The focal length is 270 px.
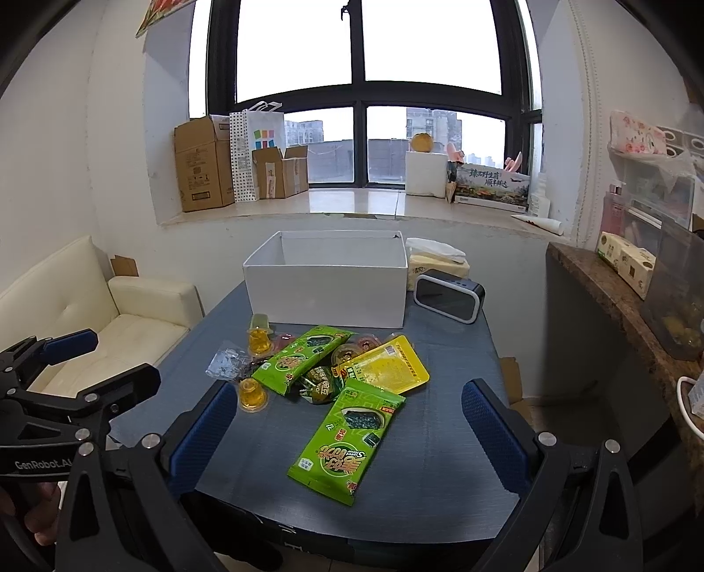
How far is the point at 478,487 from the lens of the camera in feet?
0.73

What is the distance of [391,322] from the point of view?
47.2cm

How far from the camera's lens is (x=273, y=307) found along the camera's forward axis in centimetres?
48.2

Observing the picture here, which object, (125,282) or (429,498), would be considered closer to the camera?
(429,498)

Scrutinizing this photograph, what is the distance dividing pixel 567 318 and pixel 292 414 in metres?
0.91

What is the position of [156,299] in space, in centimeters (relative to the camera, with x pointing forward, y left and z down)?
(91.8, 78.2, -2.2)

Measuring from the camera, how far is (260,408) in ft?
1.09

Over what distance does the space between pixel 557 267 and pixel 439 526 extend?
77.3cm

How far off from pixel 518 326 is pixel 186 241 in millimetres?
1199

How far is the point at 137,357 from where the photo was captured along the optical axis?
0.75 metres

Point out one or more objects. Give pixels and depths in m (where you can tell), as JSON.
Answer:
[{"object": "box", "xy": [324, 288], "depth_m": 0.449}, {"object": "clock", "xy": [449, 296], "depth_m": 0.480}, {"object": "sofa", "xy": [110, 326]}, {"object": "worktop", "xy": [418, 462], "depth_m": 0.262}]

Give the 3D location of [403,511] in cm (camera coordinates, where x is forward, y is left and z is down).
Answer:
(21.2, -5.8, 21.1)

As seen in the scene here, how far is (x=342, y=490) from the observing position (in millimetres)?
229

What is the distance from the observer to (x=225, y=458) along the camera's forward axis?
0.864ft

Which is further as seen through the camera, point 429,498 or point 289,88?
point 289,88

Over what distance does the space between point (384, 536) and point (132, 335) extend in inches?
44.83

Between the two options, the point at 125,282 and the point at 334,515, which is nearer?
the point at 334,515

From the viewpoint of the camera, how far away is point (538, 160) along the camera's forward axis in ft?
2.48
